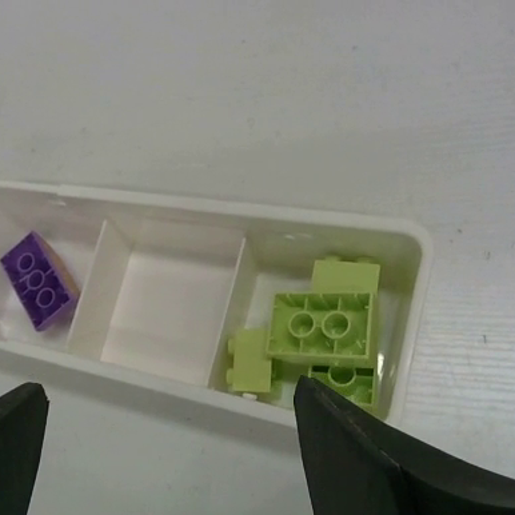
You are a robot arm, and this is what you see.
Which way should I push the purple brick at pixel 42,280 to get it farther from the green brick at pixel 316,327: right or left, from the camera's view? Left.
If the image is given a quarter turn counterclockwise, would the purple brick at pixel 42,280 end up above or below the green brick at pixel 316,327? Below.
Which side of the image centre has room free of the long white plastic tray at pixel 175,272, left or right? Right.
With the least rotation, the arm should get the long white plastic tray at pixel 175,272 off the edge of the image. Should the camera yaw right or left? Right.
